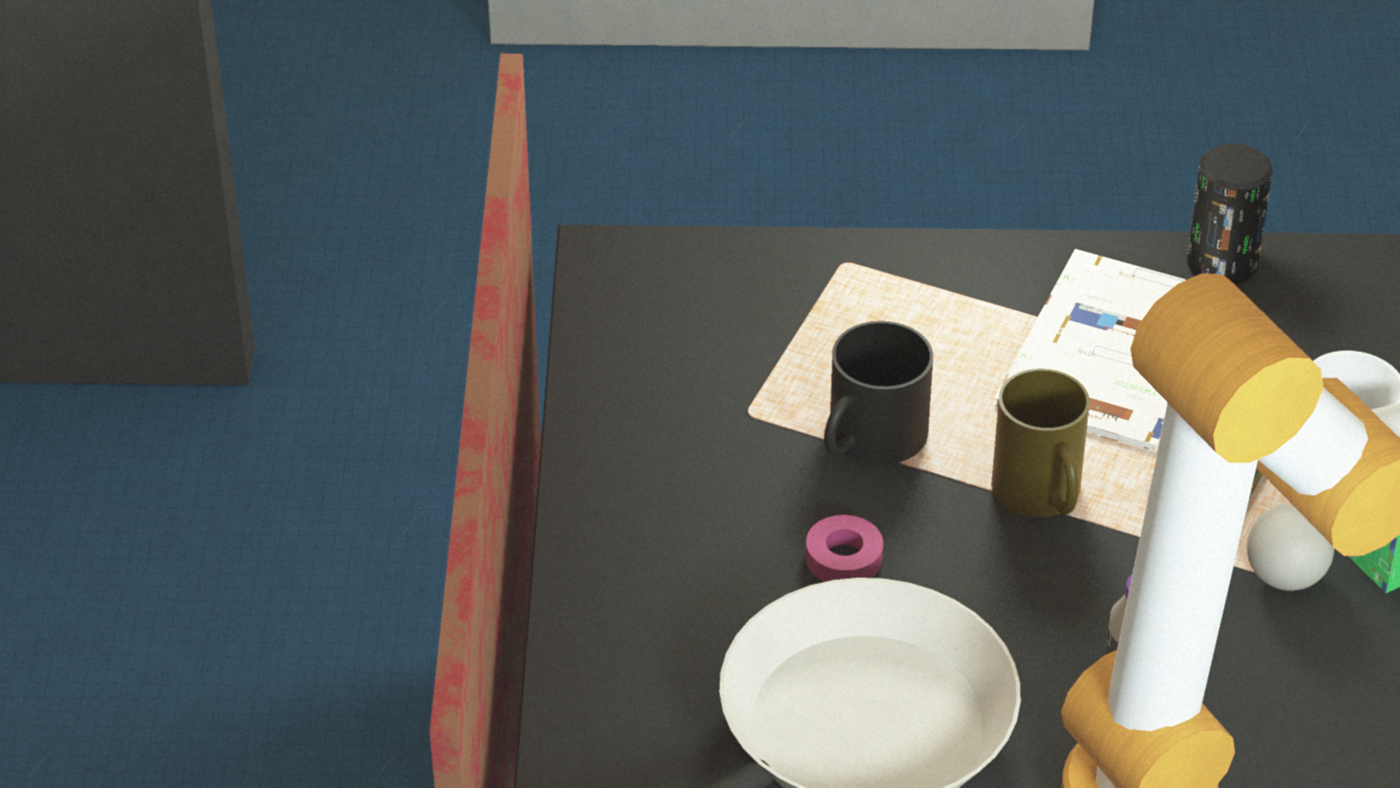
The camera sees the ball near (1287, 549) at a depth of 2.69 m.
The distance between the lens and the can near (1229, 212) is 2.96 m.
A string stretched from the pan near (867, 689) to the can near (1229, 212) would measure 0.61 m.
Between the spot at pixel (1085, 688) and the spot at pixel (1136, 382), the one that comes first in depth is the spot at pixel (1085, 688).
